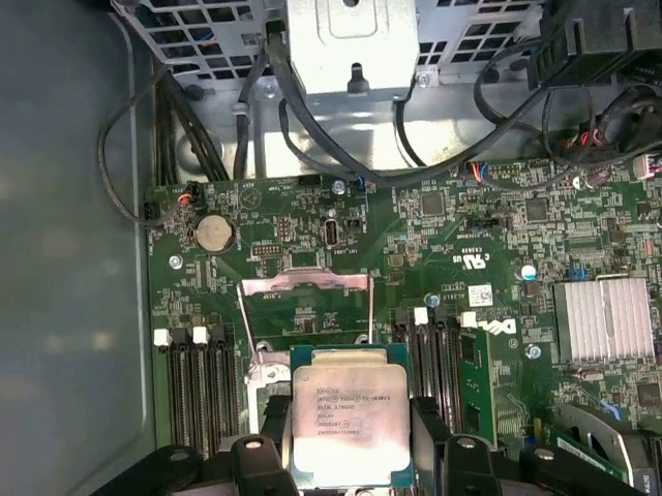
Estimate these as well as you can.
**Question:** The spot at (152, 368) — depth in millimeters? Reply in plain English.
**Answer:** Maybe 227 mm.

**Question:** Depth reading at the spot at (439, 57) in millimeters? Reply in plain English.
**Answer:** About 234 mm.

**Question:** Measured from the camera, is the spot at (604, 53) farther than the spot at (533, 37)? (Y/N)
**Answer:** N

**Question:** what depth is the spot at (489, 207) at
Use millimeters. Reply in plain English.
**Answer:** The spot at (489, 207) sits about 231 mm away.

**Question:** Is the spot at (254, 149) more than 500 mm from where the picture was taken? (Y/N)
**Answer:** N

